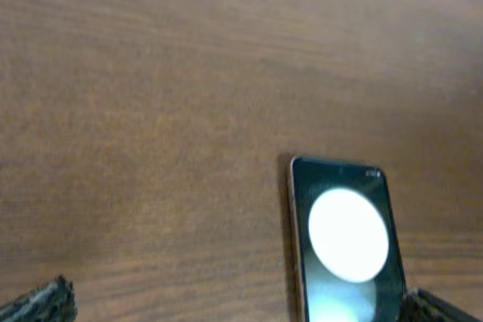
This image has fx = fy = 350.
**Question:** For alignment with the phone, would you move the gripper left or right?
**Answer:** right

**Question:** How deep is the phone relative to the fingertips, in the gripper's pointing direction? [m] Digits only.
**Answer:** 0.087

